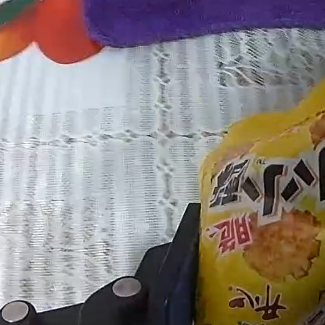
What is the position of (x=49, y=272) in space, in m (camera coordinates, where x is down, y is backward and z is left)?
(0.039, -0.128, 0.042)

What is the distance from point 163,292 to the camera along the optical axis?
0.275 ft

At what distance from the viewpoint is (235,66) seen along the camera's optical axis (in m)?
0.16

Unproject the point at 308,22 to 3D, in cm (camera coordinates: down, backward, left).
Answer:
(-6.3, -15.4, -6.4)

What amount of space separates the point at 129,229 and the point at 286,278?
6.2 centimetres

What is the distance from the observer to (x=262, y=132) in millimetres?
96

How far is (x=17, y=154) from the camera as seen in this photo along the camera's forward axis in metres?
0.15

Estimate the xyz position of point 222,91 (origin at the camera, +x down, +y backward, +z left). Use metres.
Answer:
(-0.029, -0.152, -0.024)

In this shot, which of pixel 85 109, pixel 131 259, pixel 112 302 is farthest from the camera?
pixel 85 109

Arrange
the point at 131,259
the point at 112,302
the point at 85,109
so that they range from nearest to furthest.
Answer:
1. the point at 112,302
2. the point at 131,259
3. the point at 85,109

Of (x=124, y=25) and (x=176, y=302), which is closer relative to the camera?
(x=176, y=302)

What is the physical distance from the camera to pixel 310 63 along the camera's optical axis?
155mm

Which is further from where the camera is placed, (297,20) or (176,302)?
(297,20)

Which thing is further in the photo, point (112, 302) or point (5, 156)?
point (5, 156)

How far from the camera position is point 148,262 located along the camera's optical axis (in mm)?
96

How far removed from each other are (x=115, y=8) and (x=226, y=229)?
0.10 meters

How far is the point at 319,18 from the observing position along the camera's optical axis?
0.15 m

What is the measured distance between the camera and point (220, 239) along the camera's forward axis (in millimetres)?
93

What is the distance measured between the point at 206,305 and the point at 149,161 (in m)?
0.06

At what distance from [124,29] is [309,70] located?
8.2 centimetres

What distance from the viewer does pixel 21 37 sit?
169 mm

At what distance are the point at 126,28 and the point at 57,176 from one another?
0.07 metres
